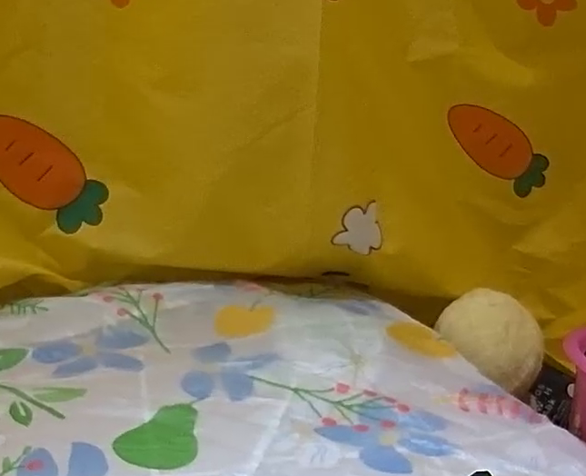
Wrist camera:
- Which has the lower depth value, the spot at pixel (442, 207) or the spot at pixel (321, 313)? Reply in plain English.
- Depth-wise, of the spot at pixel (442, 207) and the spot at pixel (321, 313), the nearer is the spot at pixel (321, 313).
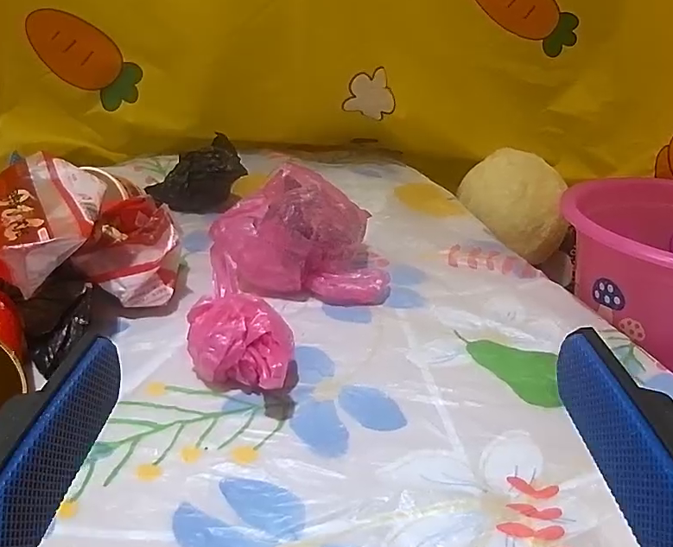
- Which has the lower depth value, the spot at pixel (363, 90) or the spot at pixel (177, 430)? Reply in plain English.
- Depth-wise, of the spot at pixel (363, 90) and the spot at pixel (177, 430), the nearer is the spot at pixel (177, 430).
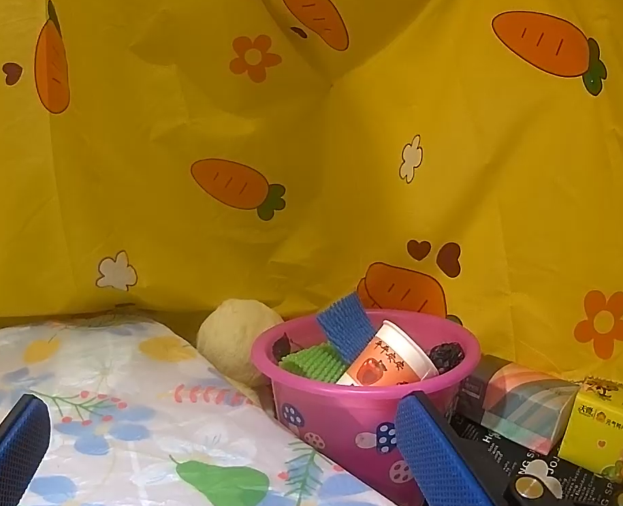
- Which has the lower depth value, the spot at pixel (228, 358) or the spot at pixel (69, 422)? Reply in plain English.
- Depth-wise, of the spot at pixel (228, 358) and the spot at pixel (69, 422), the nearer is the spot at pixel (69, 422).
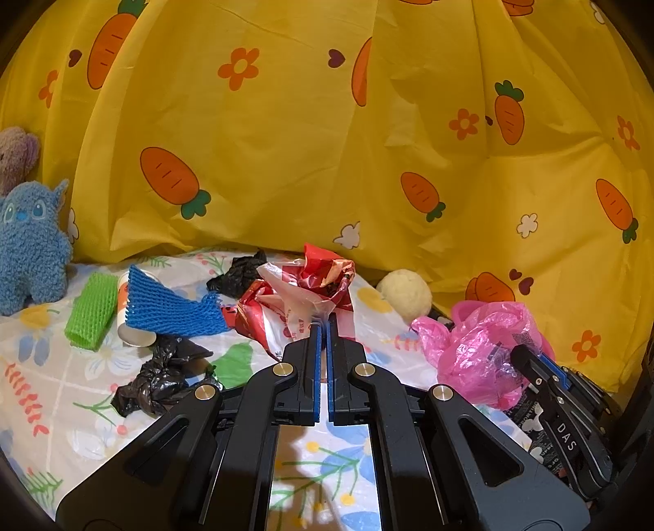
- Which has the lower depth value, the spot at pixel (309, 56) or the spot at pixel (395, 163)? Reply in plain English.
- Depth-wise, of the spot at pixel (309, 56) and the spot at pixel (395, 163), the nearer is the spot at pixel (309, 56).
